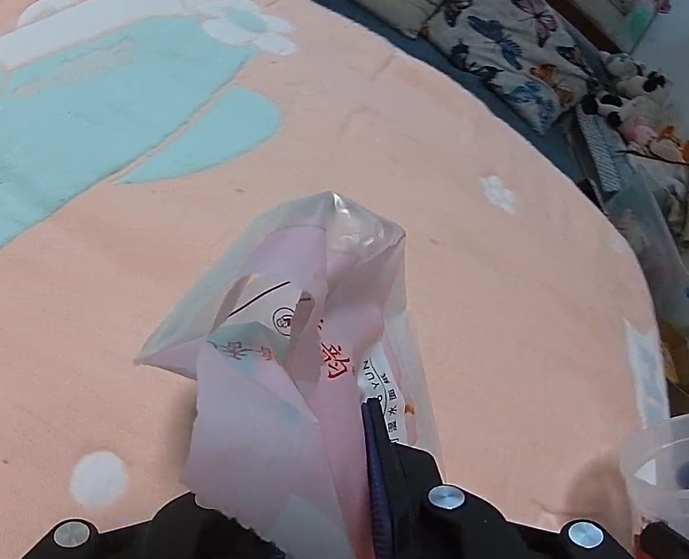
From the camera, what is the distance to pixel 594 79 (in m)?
1.539

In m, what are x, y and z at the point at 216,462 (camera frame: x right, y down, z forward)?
(-0.021, 0.030, 0.070)

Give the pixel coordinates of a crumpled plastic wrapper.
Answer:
(302,371)

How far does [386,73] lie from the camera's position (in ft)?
1.295

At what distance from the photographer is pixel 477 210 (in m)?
0.348

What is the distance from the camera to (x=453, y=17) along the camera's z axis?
4.710 feet

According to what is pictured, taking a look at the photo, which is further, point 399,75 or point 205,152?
point 399,75

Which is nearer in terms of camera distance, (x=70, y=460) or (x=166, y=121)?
(x=70, y=460)

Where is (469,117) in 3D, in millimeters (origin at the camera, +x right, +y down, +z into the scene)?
(126, -163, 432)

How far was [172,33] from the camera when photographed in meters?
0.283

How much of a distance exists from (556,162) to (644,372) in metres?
1.200

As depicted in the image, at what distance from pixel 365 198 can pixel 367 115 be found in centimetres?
9.4

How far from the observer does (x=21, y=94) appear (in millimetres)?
197

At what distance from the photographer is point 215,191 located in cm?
22.9

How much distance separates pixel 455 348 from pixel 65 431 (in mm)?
203

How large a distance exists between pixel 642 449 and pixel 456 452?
123mm

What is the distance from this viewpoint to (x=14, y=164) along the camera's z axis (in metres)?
0.177

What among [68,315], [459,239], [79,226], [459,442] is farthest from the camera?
[459,239]
